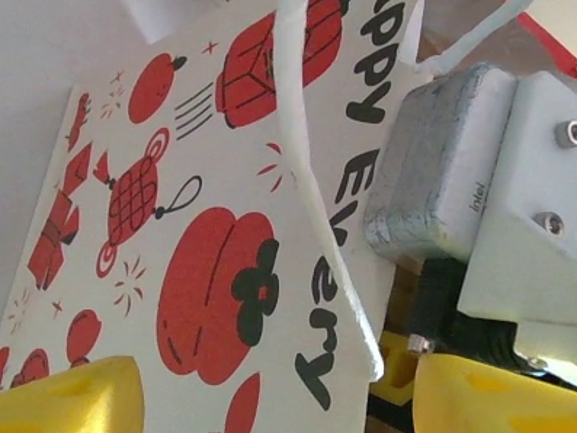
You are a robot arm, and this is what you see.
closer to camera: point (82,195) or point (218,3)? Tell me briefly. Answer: Closer: point (82,195)
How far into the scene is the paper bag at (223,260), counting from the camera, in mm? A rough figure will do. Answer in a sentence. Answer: The camera is 164 mm from the paper bag at (223,260).
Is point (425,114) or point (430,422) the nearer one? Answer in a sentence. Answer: I'd say point (430,422).
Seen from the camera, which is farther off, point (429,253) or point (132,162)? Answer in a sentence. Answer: Point (132,162) is further.
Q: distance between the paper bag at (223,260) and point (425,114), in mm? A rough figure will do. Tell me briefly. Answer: Estimated: 74 mm.
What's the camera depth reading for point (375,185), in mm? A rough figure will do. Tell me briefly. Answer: 127 mm or so.
